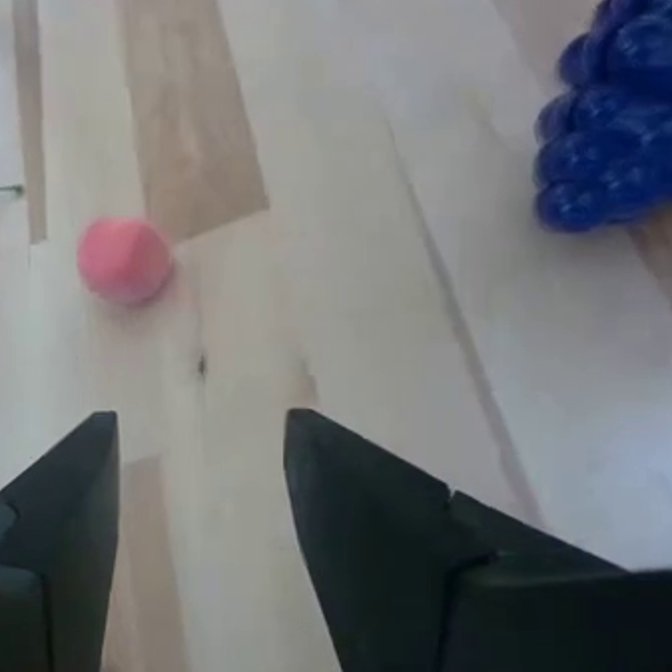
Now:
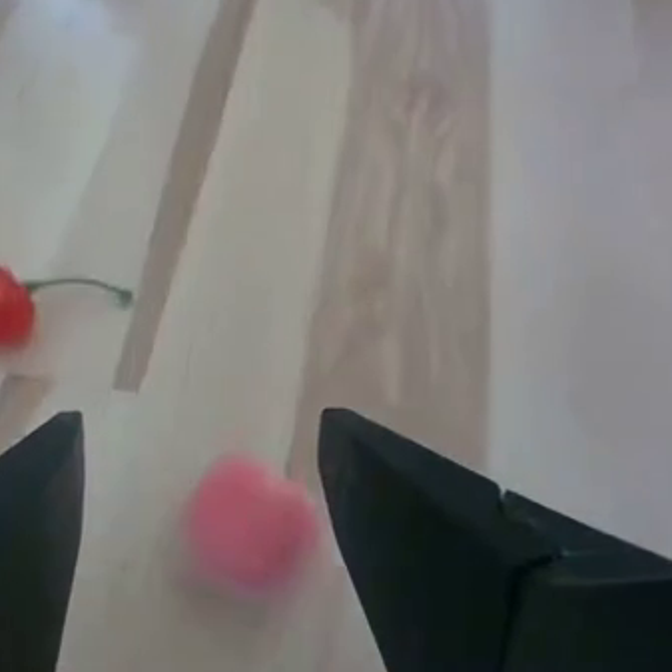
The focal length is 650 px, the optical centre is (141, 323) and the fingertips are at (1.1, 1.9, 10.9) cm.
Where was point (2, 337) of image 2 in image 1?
out of view
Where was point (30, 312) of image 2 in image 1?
out of view
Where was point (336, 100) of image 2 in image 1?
[108, 0]
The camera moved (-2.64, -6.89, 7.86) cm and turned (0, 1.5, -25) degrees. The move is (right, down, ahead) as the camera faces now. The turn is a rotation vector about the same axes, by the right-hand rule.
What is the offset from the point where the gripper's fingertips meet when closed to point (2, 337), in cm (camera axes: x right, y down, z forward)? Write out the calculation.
In image 1: out of view, so can't triangulate
Depth ≈ 19.6 cm
Right of the camera = (x - centre x) * depth / focal length = (2 - 141) * 19.6 / 650 = -4.2 cm
Down from the camera = (y - centre y) * depth / focal length = (337 - 323) * 19.6 / 650 = 0.4 cm
Offset = (right, down, depth) - fingertips = (-4.2, 0.4, 19.6) - (1.1, 1.9, 10.9) = (-5.3, -1.5, 8.7) cm
Is that point where the fingertips would close? no
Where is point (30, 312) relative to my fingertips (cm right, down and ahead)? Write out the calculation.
In image 1: out of view, so can't triangulate
Depth ≈ 20.0 cm
Right of the camera = (x - centre x) * depth / focal length = (30 - 141) * 20.0 / 650 = -3.4 cm
Down from the camera = (y - centre y) * depth / focal length = (312 - 323) * 20.0 / 650 = -0.3 cm
Offset = (right, down, depth) - fingertips = (-3.4, -0.3, 20.0) - (1.1, 1.9, 10.9) = (-4.5, -2.2, 9.1) cm
Is that point where the fingertips would close? no
